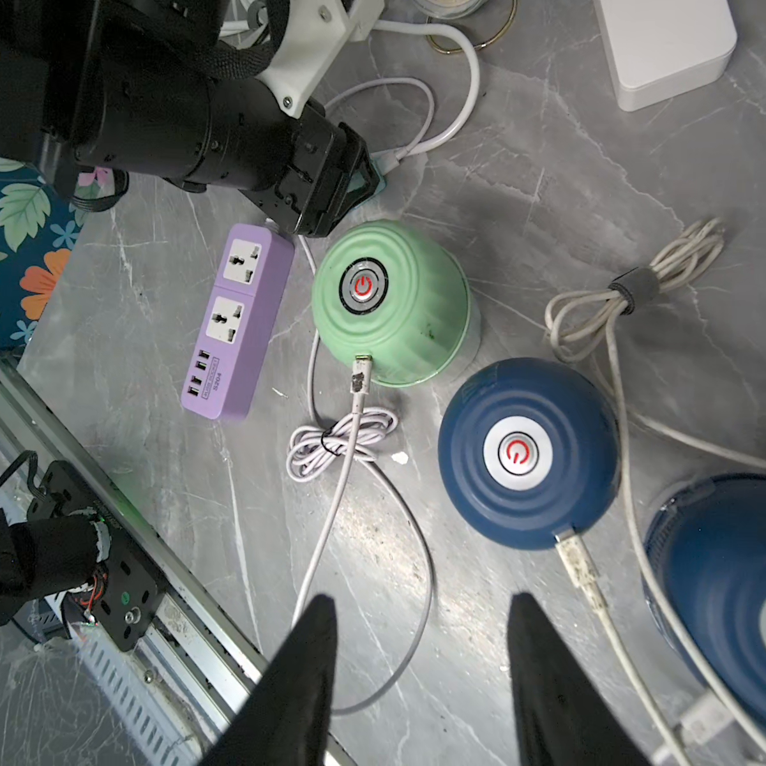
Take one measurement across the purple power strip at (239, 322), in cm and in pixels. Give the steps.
True size ~ 6.0 cm
Edge pixels: (205, 312), (271, 332)
Apparent size = sqrt((271 - 205)**2 + (332 - 312)**2) = 69 px
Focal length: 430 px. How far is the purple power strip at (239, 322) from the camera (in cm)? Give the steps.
Distance = focal length * true size / apparent size = 430 * 6.0 / 69 = 37.4 cm
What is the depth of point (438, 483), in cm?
31.5
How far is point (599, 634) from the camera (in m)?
0.266
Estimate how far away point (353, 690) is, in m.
0.318
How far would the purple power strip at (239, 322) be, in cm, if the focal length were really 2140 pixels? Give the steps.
Distance = focal length * true size / apparent size = 2140 * 6.0 / 69 = 186.1 cm
